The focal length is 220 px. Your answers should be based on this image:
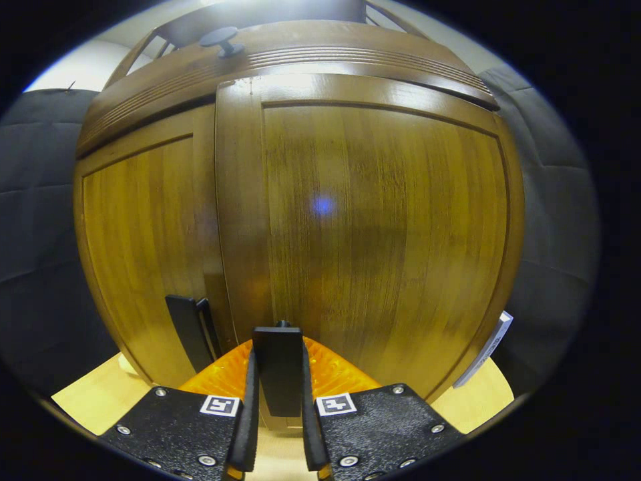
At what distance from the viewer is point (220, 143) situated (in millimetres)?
116

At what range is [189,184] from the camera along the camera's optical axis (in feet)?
0.427

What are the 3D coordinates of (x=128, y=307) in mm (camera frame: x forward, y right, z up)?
(165, -224, -92)

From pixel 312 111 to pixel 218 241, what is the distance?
11.9 cm

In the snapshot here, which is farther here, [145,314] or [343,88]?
[145,314]

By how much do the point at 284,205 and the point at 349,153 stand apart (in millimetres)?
56

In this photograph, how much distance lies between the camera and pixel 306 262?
137 mm

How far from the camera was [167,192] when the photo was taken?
0.431 ft

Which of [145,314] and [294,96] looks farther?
[145,314]

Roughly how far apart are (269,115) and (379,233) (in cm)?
11.2

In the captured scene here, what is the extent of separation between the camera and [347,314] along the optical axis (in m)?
0.147

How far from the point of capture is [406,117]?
11.5 centimetres

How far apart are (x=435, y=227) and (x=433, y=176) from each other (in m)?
0.038

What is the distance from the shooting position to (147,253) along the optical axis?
0.472 feet

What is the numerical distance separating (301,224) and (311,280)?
4.2 cm

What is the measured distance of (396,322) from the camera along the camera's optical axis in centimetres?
14.9

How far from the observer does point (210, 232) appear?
0.136 m

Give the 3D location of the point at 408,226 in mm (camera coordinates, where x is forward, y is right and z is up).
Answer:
(132, 58, 10)

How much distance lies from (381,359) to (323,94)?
0.783 feet

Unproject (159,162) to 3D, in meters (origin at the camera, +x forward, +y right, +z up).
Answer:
(0.126, -0.126, 0.075)
